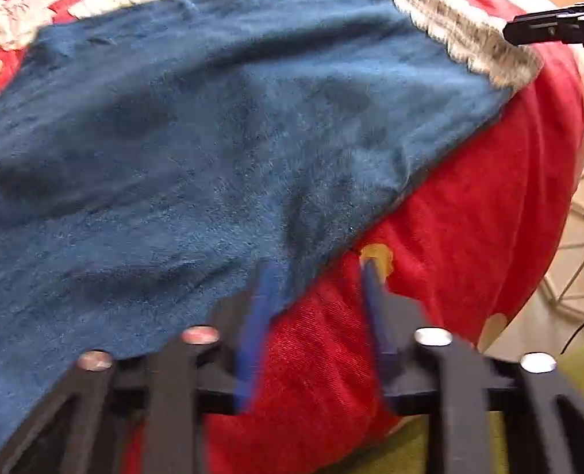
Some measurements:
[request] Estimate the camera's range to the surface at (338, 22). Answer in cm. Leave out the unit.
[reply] 18.9
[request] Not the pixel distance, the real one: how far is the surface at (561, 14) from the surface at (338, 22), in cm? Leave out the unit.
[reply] 15.2
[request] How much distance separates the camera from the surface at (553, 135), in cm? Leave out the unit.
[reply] 20.2
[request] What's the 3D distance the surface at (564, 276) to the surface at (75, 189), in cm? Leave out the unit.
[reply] 93.2
